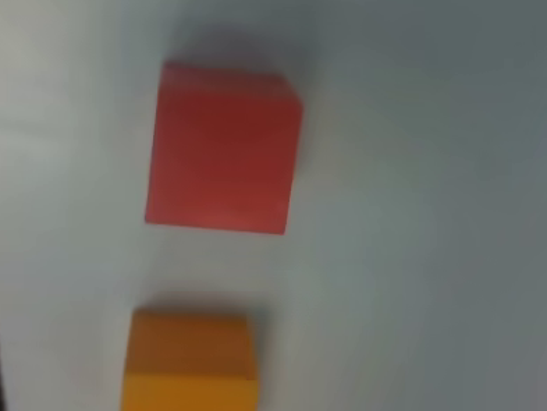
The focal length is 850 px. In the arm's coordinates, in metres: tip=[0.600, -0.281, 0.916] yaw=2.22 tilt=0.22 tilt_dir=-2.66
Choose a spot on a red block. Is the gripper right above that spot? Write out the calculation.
Red block: at (223, 146)
Where the gripper would land: (228, 165)
Gap right in the image ≈ -0.001 m
Gap up in the image ≈ 0.006 m
Image right, in the arm's axes = (cos(yaw), sin(yaw)) = (cos(2.22), sin(2.22)) = (-0.605, 0.797)
Image up, in the arm's axes = (-sin(yaw), cos(yaw)) = (-0.797, -0.605)
Move = gap right · image right + gap up · image up = -0.001 · (-0.605, 0.797) + 0.006 · (-0.797, -0.605) = (-0.004, -0.004) m
New position = tip + move = (0.600, -0.281) + (-0.004, -0.004) = (0.596, -0.285) m
Length of the move = √((-0.004)² + (-0.004)²) = 0.006 m
Lined up (within 0.02 m)? 0.006 < 0.02, so yes
